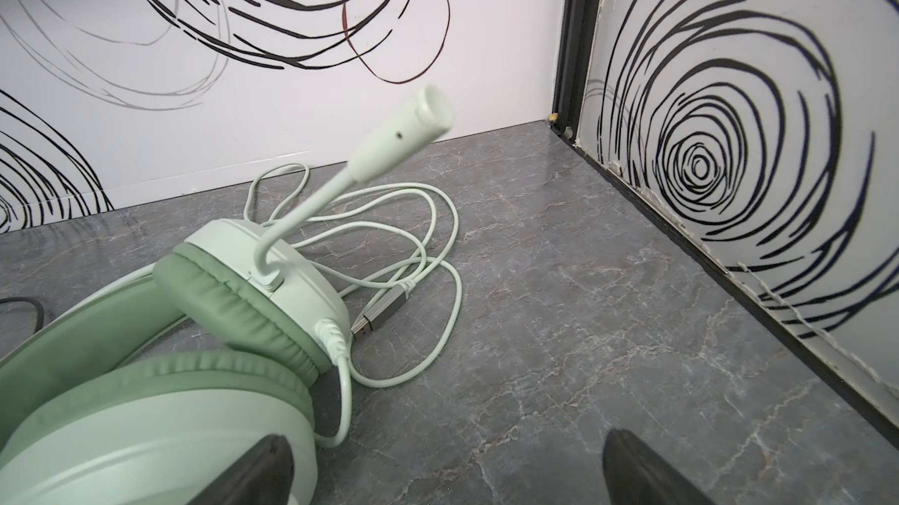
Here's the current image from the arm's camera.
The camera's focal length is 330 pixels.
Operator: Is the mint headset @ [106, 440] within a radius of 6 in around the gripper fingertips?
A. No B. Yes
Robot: B. Yes
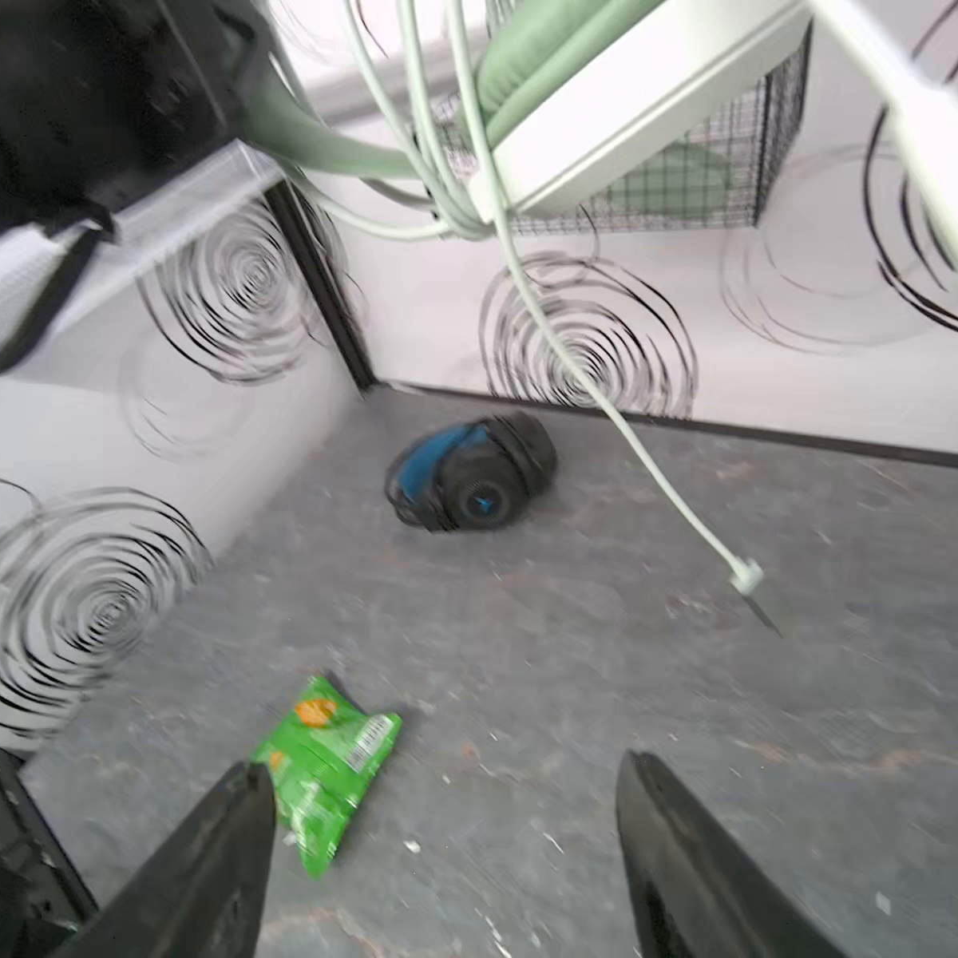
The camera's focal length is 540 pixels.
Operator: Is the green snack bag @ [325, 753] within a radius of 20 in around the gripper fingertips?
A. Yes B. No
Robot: A. Yes
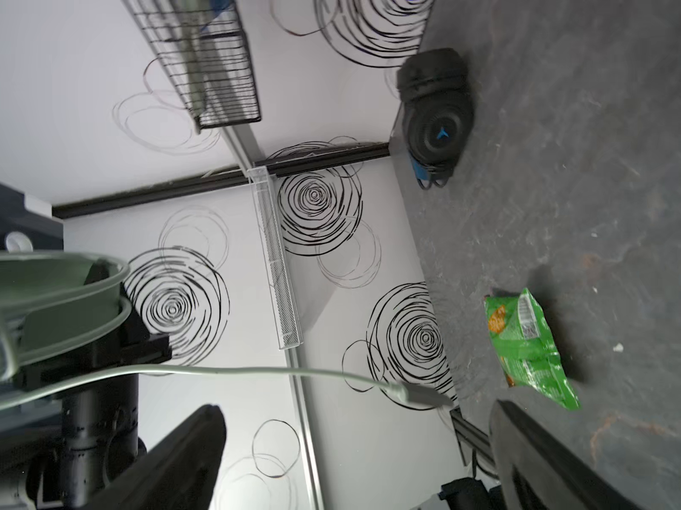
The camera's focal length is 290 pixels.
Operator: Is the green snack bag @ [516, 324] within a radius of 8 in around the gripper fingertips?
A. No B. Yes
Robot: A. No
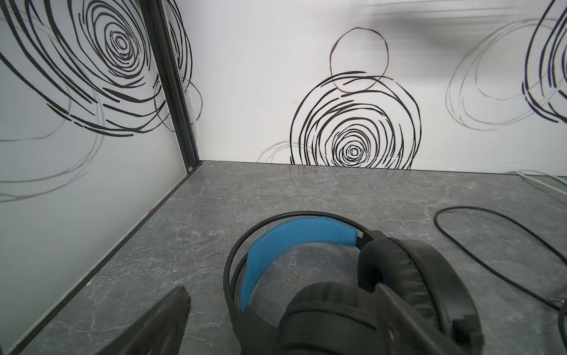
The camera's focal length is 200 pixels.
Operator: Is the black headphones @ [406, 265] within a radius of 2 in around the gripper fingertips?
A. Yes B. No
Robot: B. No
